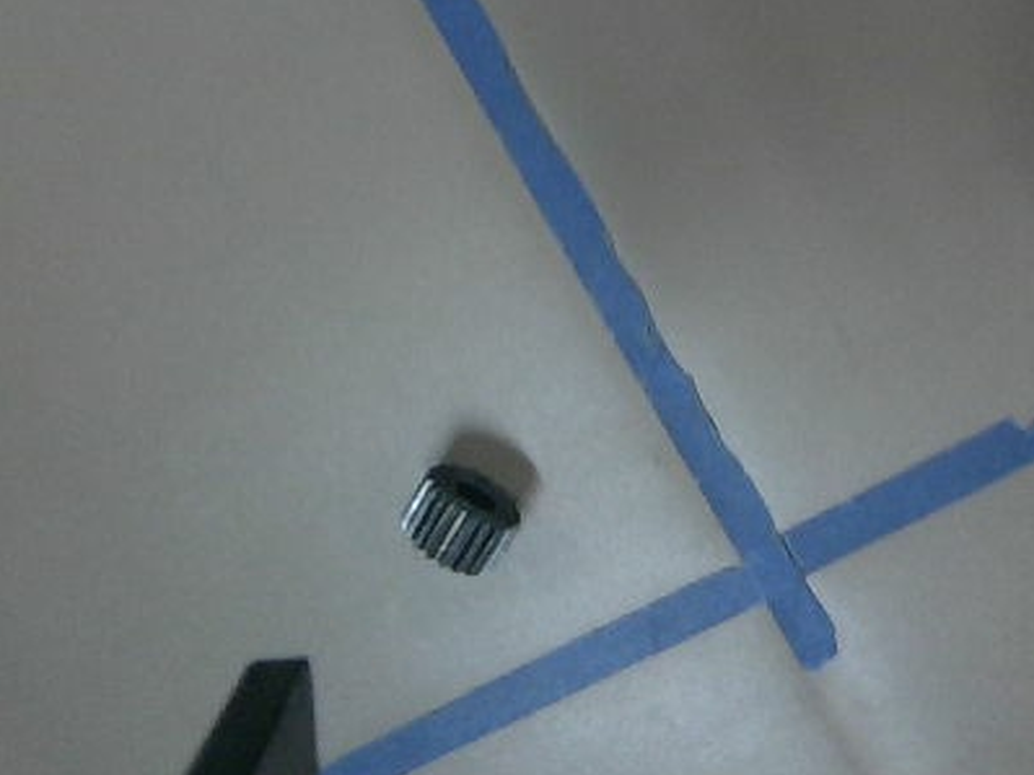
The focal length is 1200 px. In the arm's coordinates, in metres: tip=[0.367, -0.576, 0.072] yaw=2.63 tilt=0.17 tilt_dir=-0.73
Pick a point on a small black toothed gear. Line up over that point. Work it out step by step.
Small black toothed gear: pixel (459, 517)
Going straight down, the gripper lands at: (713, 505)
Offset right in the image ~ -0.052 m
Offset up in the image ~ -0.003 m
Image right, in the arm's axes = (cos(yaw), sin(yaw)) = (cos(2.63), sin(2.63)) = (-0.872, 0.490)
Image up, in the arm's axes = (-sin(yaw), cos(yaw)) = (-0.490, -0.872)
Move = offset right * image right + offset up * image up = -0.052 * (-0.872, 0.490) + (-0.003) * (-0.490, -0.872) = (0.047, -0.023) m
New position = tip + move = (0.367, -0.576) + (0.047, -0.023) = (0.414, -0.599) m
Length of the move = sqrt(0.047**2 + (-0.023)**2) = 0.052 m
Already lined up (within 0.02 m)? 0.052 >= 0.02, so no
